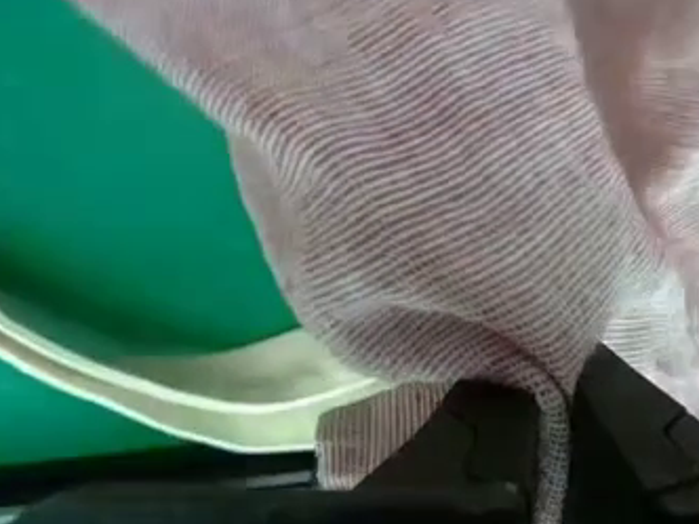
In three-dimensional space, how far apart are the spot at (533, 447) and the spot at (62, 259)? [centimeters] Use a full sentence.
Taking depth into account, the spot at (533, 447) and the spot at (62, 259) are 16.9 centimeters apart.
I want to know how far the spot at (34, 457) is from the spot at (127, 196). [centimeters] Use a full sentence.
The distance from the spot at (34, 457) to the spot at (127, 196) is 13.4 centimeters.
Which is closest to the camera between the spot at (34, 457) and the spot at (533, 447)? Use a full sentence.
Of the spot at (34, 457) and the spot at (533, 447), the one in front from the camera's view is the spot at (533, 447).
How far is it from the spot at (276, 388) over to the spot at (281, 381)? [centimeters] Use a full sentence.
The vector from the spot at (276, 388) to the spot at (281, 381) has a length of 0.2 centimeters.
